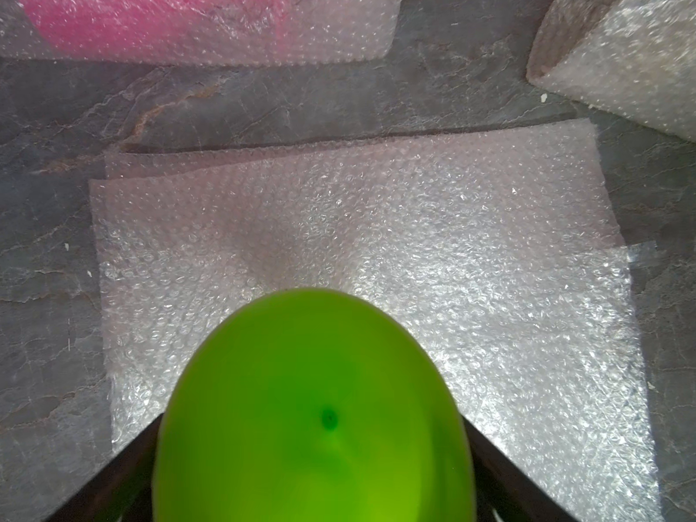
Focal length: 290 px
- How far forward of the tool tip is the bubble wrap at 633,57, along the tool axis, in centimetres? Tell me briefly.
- 17.5 cm.
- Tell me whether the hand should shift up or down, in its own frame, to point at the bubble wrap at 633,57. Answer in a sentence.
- Move up.
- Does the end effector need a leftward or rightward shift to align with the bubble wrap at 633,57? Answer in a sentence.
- For the bubble wrap at 633,57, it's right.
